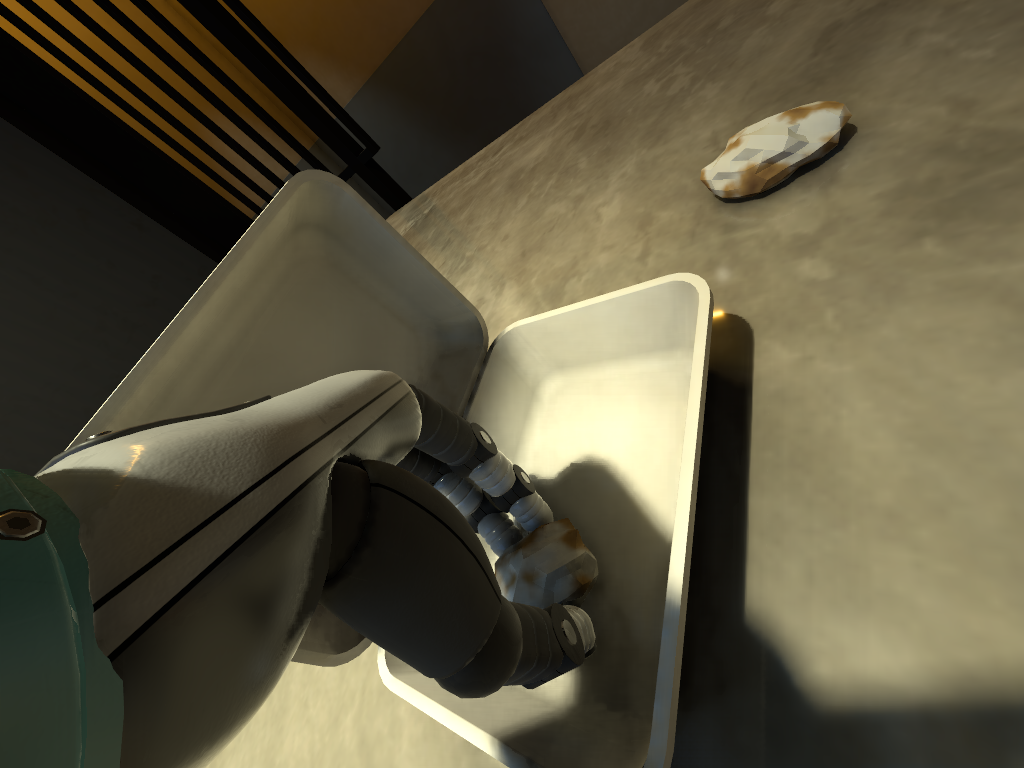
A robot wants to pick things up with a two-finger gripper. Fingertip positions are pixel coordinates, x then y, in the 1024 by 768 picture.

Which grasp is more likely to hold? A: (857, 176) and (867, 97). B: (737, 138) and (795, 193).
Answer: B

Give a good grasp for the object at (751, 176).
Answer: [[689, 205], [875, 102]]

